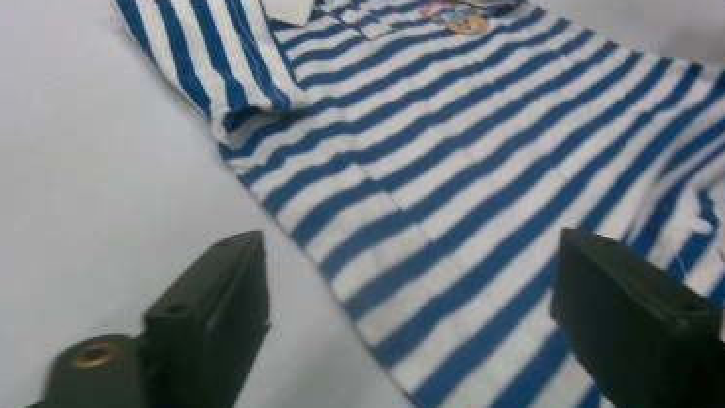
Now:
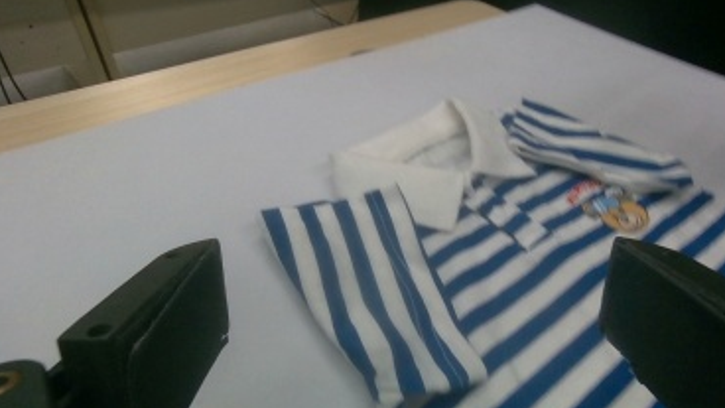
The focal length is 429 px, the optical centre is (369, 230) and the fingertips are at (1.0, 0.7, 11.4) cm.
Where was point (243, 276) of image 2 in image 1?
[101, 53]
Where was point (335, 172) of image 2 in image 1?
out of view
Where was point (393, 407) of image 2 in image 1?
[221, 118]
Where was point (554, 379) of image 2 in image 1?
[375, 121]
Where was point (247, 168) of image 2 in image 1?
out of view
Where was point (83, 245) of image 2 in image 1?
out of view
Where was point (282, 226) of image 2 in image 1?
[134, 5]
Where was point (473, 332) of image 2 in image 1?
[309, 88]
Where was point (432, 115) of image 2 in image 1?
out of view
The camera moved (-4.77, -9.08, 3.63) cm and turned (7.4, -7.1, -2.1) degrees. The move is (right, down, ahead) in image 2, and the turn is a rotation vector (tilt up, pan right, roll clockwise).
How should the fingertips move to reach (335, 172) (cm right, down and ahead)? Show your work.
Same point in image 1: out of view, so can't triangulate
Depth by eye ≈ 25.6 cm
Right of the camera = (x − centre x) × depth ÷ focal length = (335 − 369) × 25.6 ÷ 429 = -2.0 cm
Down from the camera = (y − centre y) × depth ÷ focal length = (172 − 230) × 25.6 ÷ 429 = -3.5 cm
From the fingertips = (right, down, depth) − fingertips = (-2.0, -3.5, 25.6) − (1.0, 0.7, 11.4) = (-3.0, -4.2, 14.2) cm
Would the fingertips close on that exact spot? no
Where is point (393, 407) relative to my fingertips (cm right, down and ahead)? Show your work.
Same point in image 1: (221, 118)
Lens distortion: small
Without the rotation = (221, 118) rotated by (-7.4, 7.1, 2.1) degrees = (284, 174)
Shift in y = 174 − 407 = -233 px
Pixels from centre = 174 − 230 = -56 px
Depth = (focal length × move down − pixels from centre × move ahead) ÷ shift = (429 × (-9.08) − (-56) × 3.63) ÷ (-233) = (-3895.32 − (-203.28)) ÷ (-233) = -3692.04 ÷ (-233) = 15.8 cm
Right of the camera = (x − centre x) × depth ÷ focal length = (393 − 369) × 15.8 ÷ 429 = 0.9 cm
Down from the camera = (y − centre y) × depth ÷ focal length = (407 − 230) × 15.8 ÷ 429 = 6.5 cm
From the fingertips = (right, down, depth) − fingertips = (0.9, 6.5, 15.8) − (1.0, 0.7, 11.4) = (-0.1, 5.8, 4.4) cm
Would the fingertips close on that exact spot? no
